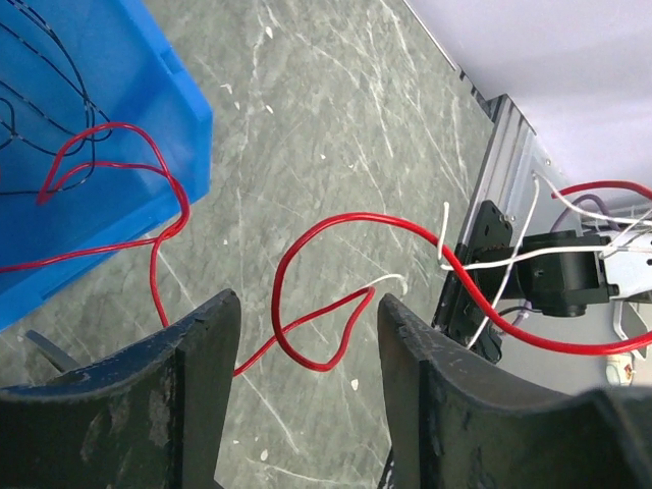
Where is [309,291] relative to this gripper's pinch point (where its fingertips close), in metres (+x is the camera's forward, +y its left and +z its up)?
(0.245, 0.009, -0.024)

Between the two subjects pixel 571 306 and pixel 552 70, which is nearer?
pixel 571 306

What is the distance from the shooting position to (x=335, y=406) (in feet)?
1.300

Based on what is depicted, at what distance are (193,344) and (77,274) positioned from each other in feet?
0.599

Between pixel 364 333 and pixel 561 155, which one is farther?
pixel 561 155

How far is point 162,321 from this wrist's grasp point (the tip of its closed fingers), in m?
0.194

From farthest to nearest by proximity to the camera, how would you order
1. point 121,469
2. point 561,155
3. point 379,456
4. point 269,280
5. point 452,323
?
point 561,155
point 452,323
point 379,456
point 269,280
point 121,469

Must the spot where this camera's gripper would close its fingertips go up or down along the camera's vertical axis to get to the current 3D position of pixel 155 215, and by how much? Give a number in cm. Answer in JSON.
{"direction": "up", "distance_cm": 3.6}

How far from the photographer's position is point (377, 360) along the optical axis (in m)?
0.434

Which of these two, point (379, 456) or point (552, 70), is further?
point (552, 70)

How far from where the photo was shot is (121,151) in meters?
0.295

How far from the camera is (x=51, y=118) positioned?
11.06 inches

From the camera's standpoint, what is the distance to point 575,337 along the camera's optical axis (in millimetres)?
698

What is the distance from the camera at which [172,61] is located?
0.221 meters

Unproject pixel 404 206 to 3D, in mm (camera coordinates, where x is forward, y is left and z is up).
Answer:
(488, -87, 42)

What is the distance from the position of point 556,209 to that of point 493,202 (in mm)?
186

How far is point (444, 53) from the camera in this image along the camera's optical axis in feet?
1.970

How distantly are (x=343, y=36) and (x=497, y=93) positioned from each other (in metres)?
0.312

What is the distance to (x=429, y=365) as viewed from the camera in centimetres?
8.4

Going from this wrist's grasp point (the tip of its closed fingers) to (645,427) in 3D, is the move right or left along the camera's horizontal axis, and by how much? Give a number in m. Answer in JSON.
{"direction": "right", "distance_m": 0.030}

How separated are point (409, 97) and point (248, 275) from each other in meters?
0.301

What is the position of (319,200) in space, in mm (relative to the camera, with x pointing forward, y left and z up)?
(414, 6, 41)

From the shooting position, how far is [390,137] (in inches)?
19.22

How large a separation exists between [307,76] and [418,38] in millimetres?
203

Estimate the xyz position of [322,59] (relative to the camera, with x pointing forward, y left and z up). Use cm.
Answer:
(43.9, 0.4, 18.4)

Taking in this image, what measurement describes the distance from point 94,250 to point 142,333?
3.69 inches

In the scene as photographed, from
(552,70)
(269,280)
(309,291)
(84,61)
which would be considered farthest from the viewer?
(552,70)
